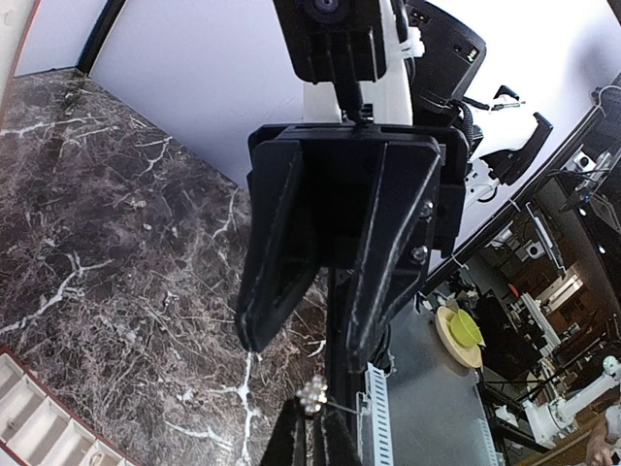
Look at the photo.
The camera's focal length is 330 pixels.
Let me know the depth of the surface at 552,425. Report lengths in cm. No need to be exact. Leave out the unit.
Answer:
67
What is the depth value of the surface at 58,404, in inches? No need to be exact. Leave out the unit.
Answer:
7
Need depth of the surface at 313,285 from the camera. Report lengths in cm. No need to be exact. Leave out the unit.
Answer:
58
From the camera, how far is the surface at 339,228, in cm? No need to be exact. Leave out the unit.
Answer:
15
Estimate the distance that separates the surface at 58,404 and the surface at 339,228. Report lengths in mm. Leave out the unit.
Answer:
239
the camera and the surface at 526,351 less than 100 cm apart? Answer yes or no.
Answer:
No.
